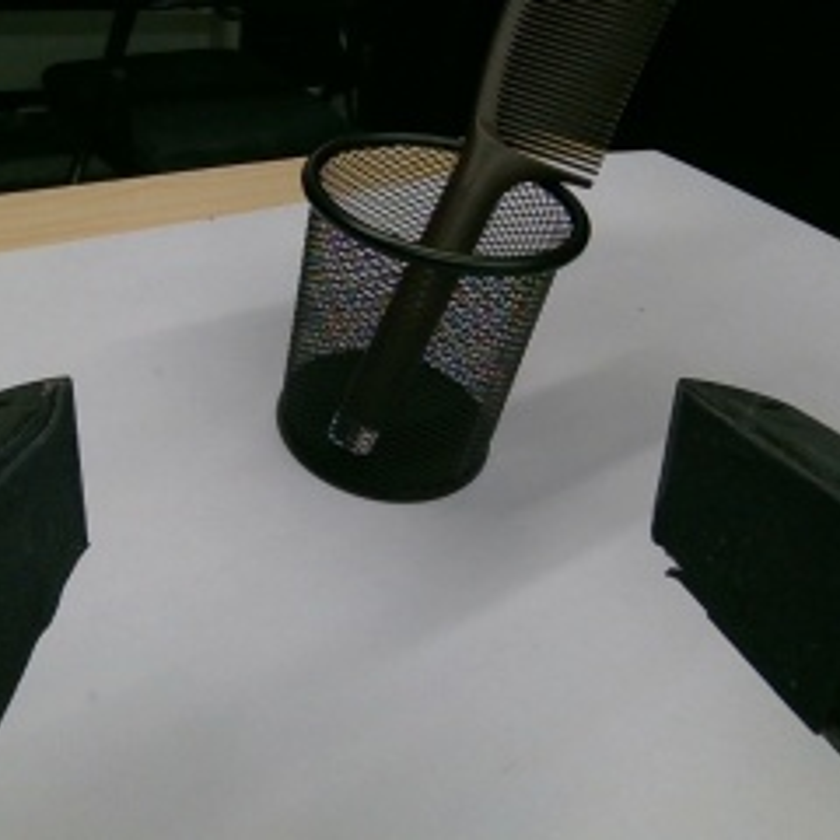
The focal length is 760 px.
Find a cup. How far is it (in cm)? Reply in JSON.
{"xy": [428, 351], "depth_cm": 23.0}
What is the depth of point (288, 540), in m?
0.25
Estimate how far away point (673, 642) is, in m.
0.24
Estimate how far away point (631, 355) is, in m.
0.36
